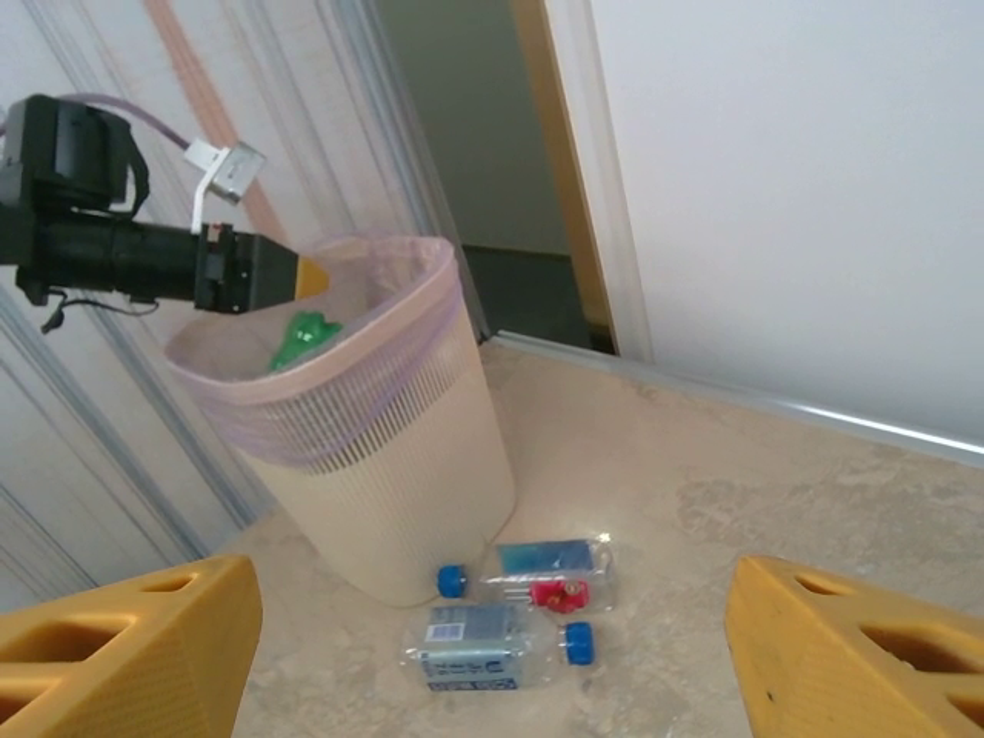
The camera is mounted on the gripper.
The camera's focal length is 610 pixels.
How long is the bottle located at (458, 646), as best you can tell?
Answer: Looks like 15.6 centimeters.
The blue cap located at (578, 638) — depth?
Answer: That's 48.4 centimeters.
